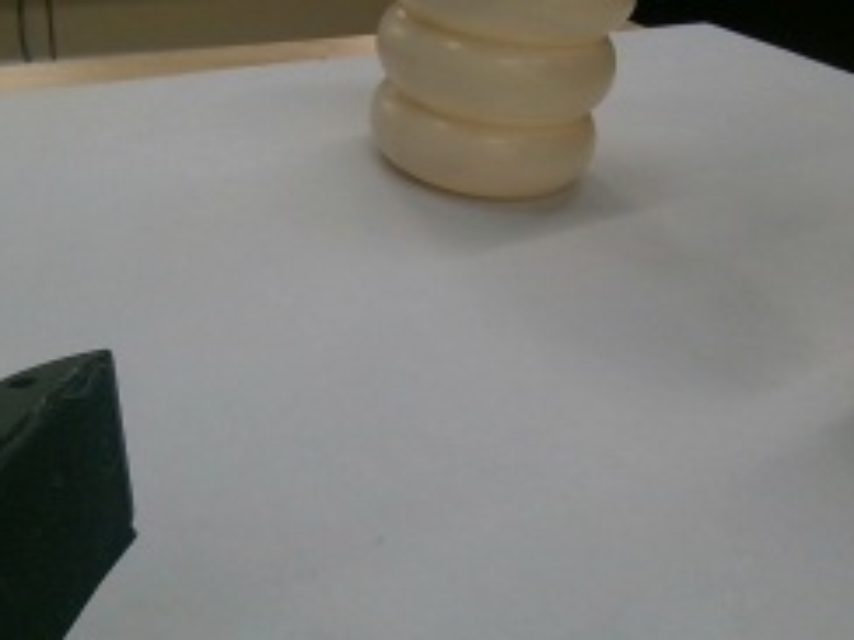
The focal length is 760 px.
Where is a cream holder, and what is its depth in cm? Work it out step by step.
Location: (495, 33)
Endpoints: (384, 57), (610, 76)
Size in the image = √((610 − 384)² + (76 − 57)²) = 227 px
Real size ≈ 9.3 cm
Depth = focal length × real size / size in the image = 760 × 9.3 / 227 = 31.1 cm
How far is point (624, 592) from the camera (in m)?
0.176
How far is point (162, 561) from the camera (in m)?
0.167
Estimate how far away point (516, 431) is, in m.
0.215
